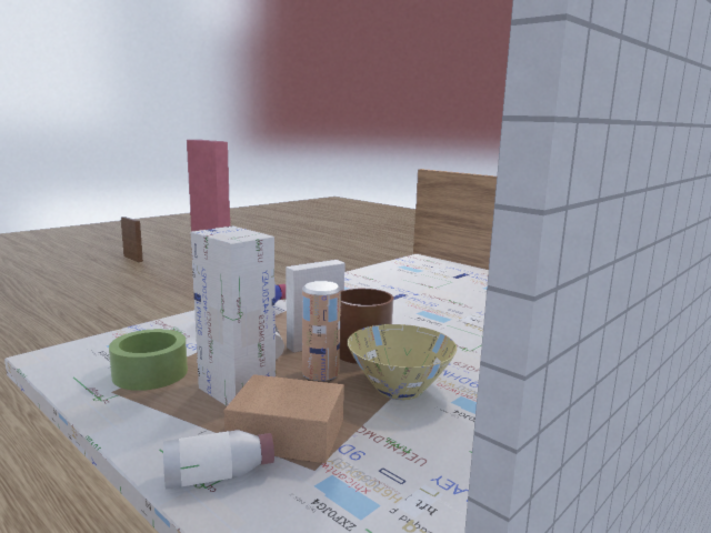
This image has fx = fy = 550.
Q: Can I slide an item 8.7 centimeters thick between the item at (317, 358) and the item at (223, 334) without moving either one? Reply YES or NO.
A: NO
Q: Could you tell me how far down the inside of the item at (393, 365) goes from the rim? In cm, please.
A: 6.1 centimeters
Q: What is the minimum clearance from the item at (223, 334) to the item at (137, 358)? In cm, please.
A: 4.0 centimeters
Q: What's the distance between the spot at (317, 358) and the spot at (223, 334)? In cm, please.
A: 14.2 centimeters
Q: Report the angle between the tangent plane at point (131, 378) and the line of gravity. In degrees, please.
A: 0°
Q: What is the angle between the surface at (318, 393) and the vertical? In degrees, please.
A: 90°
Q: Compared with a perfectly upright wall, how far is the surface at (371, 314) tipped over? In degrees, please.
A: 0°
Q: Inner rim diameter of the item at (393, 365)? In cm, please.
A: 14.4 centimeters
